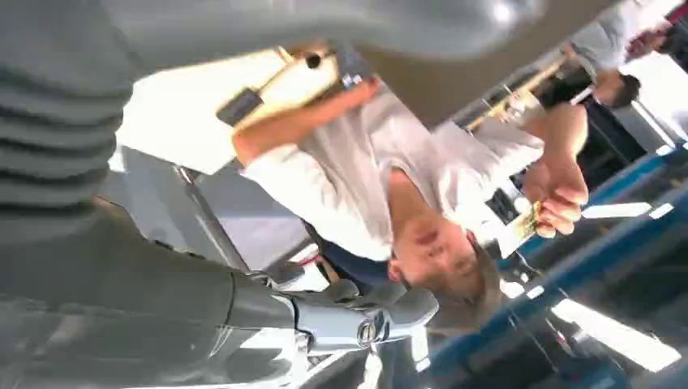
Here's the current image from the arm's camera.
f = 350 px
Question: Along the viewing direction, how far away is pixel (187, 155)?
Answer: 61.6 centimetres

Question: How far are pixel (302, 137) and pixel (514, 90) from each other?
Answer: 233.6 centimetres

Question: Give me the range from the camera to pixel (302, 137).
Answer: 70.2 centimetres

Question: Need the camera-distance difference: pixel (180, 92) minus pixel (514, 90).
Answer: -204.7 centimetres

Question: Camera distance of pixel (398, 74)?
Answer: 42.8 centimetres

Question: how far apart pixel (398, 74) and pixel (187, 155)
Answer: 39.7 centimetres

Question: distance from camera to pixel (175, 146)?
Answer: 57.1 centimetres

